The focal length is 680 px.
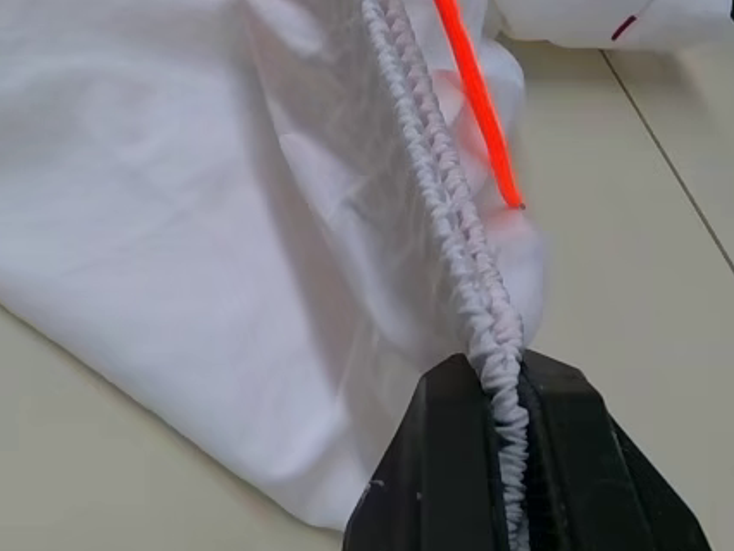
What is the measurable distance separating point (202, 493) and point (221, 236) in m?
0.07

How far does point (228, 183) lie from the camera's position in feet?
0.66

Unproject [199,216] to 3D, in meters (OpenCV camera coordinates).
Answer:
(-0.046, -0.016, 0.193)

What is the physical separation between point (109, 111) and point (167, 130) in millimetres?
16

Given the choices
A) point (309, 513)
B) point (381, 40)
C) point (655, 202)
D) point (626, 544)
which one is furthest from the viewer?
point (655, 202)

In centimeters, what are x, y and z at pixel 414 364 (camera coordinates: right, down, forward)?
(0.7, 1.3, 10.0)

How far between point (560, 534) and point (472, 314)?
29 mm

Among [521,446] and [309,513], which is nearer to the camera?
[521,446]

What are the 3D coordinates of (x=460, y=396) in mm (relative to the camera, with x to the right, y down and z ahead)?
(10, 13, 73)

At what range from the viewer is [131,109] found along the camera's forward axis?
20.1cm

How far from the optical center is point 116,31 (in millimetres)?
212

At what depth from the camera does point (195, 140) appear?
20.3 centimetres

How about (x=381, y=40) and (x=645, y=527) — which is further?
(x=381, y=40)

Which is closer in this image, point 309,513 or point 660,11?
point 309,513

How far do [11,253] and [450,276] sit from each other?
5.89 inches

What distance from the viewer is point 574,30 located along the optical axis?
0.31 m

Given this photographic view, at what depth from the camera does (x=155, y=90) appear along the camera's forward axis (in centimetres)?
20.6

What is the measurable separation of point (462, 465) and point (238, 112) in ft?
0.55

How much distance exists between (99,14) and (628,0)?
22.8cm

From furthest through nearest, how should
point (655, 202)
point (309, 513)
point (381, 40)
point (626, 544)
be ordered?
point (655, 202)
point (309, 513)
point (381, 40)
point (626, 544)

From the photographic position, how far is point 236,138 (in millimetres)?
208

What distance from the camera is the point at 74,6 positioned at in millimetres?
219

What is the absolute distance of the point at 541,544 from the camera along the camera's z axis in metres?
0.07
